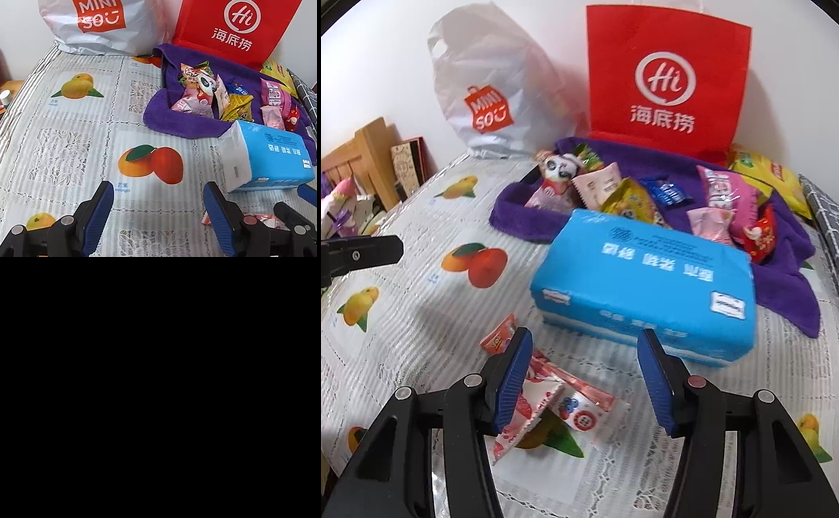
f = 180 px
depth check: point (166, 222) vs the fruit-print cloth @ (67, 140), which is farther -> I think the fruit-print cloth @ (67, 140).
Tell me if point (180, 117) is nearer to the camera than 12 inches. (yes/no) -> yes
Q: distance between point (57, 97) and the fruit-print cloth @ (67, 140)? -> It's about 3.4 inches.
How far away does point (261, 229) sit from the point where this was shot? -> About 2.5 inches from the camera.
